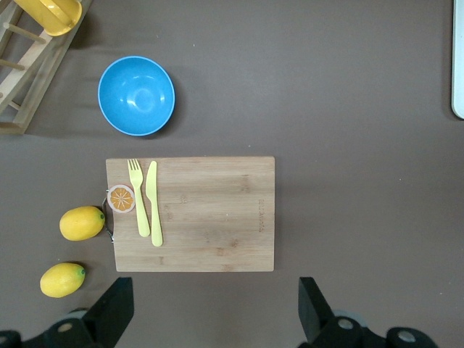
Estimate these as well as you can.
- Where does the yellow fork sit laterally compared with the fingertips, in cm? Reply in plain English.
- With respect to the gripper tips, the lateral displacement of the yellow fork is 17.8 cm to the left.
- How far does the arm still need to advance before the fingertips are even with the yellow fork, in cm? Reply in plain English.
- The remaining forward travel before the fingers are even with the yellow fork is 38.8 cm.
